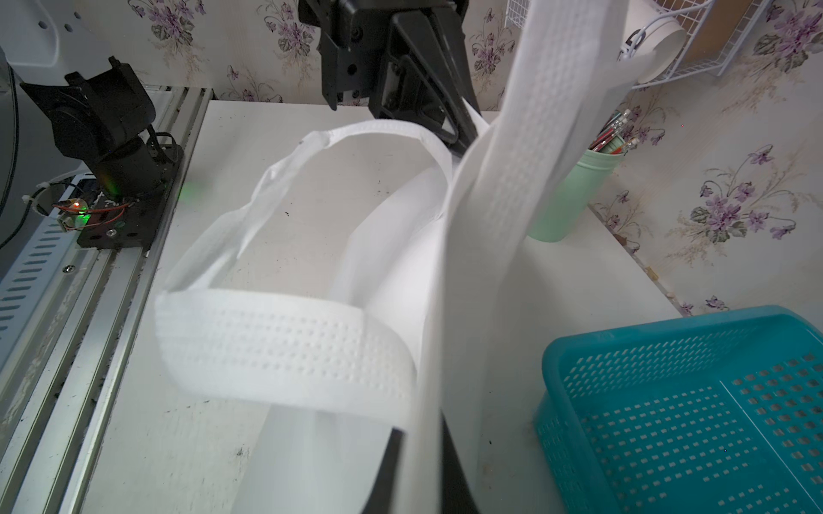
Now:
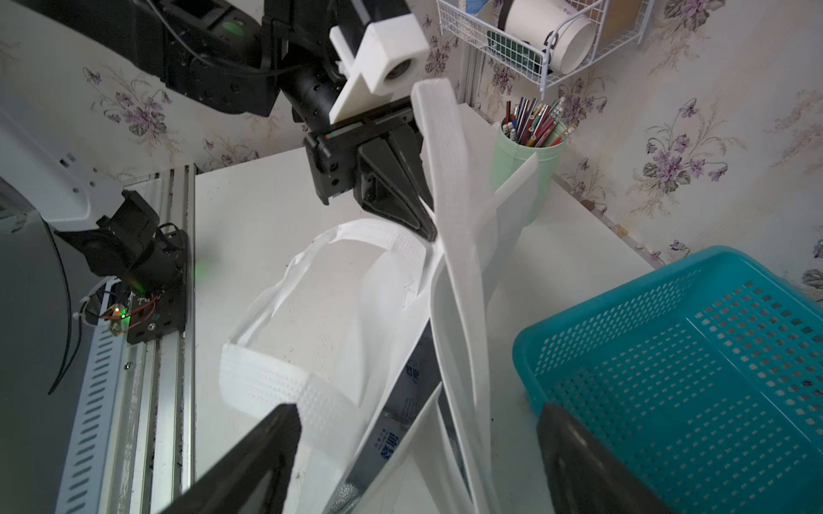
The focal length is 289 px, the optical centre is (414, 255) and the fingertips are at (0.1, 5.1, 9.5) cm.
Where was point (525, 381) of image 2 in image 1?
[552, 397]
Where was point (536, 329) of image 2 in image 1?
[573, 341]
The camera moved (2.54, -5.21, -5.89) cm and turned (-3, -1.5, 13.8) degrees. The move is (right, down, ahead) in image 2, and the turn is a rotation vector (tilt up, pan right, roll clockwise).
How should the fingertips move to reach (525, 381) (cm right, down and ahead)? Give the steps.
Same point in image 1: (552, 397)
Lens distortion: small
Corrected for the turn = (552, 397) rotated by (3, 1.5, -13.8) degrees = (586, 343)
Shift in x = 586 - 525 = 61 px
Pixels from centre = 586 - 414 = 172 px
Depth = (focal length * move right - pixels from centre * move ahead) / shift = (289 * 2.54 - 172 * (-5.89)) / 61 = (734.06 - (-1013.08)) / 61 = 1747.14 / 61 = 28.6 cm
Right of the camera: about 11.0 cm
Down from the camera: about 11.6 cm
Offset = (right, down, depth) - fingertips = (11.0, 11.6, 28.6) - (0.1, 5.1, 9.5) = (10.9, 6.5, 19.1) cm
Between the fingers? no
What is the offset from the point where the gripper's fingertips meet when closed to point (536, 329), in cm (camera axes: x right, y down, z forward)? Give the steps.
Same point in image 1: (573, 341)
Lens distortion: small
Corrected for the turn = (573, 341) rotated by (3, 1.5, -13.8) degrees = (595, 285)
Shift in x = 595 - 536 = 59 px
Pixels from centre = 595 - 414 = 181 px
Depth = (focal length * move right - pixels from centre * move ahead) / shift = (289 * 2.54 - 181 * (-5.89)) / 59 = (734.06 - (-1066.09)) / 59 = 1800.15 / 59 = 30.5 cm
Right of the camera: about 12.9 cm
Down from the camera: about 7.3 cm
Offset = (right, down, depth) - fingertips = (12.9, 7.3, 30.5) - (0.1, 5.1, 9.5) = (12.8, 2.2, 21.0) cm
Between the fingers? no
